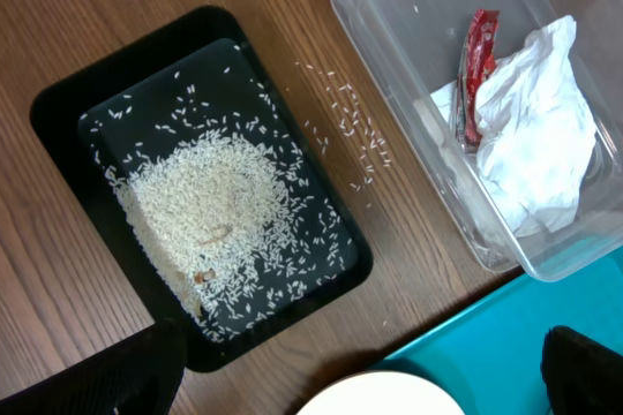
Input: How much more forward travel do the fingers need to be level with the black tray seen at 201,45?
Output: 301 mm
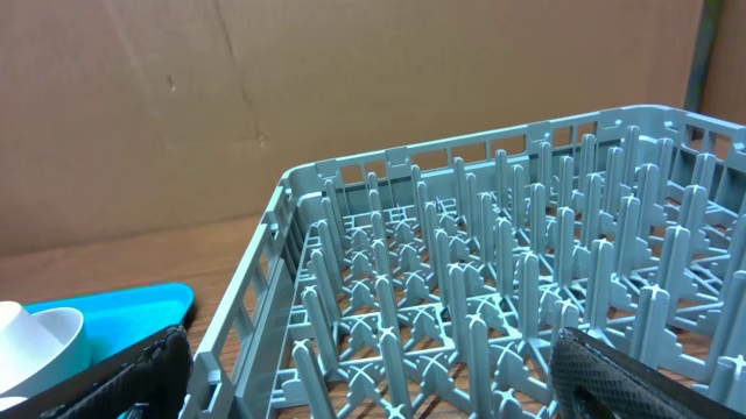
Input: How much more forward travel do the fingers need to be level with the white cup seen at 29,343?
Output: 177 mm
